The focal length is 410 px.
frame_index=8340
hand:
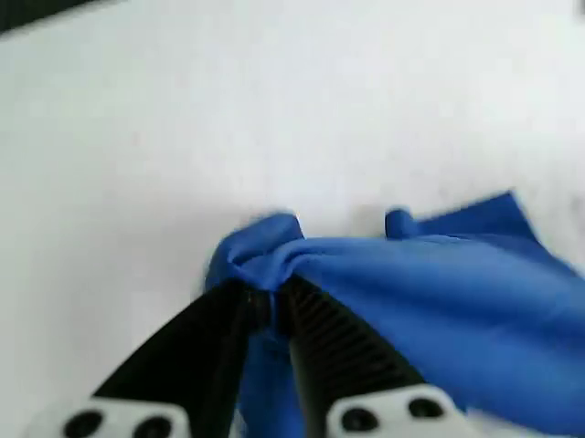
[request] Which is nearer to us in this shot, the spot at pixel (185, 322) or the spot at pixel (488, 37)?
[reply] the spot at pixel (185, 322)
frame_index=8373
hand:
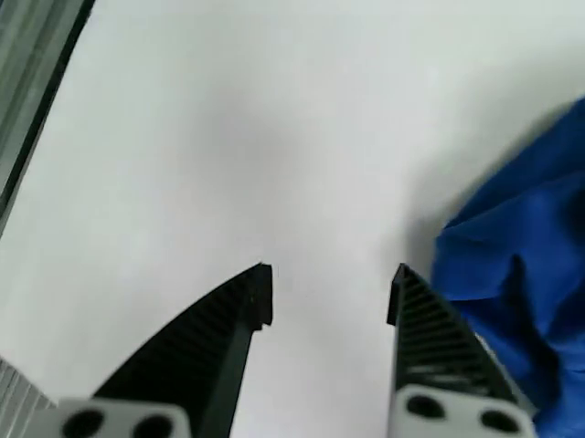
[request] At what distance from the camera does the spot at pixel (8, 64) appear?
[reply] roughly 33.1 centimeters
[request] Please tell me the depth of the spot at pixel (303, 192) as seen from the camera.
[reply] roughly 25.5 centimeters
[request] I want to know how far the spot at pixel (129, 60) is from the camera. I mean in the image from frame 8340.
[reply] roughly 39.8 centimeters
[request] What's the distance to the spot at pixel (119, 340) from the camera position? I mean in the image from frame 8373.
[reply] roughly 28.8 centimeters
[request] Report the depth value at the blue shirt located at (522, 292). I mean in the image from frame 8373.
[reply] roughly 21.1 centimeters
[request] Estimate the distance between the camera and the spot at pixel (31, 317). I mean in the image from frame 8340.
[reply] roughly 36.8 centimeters
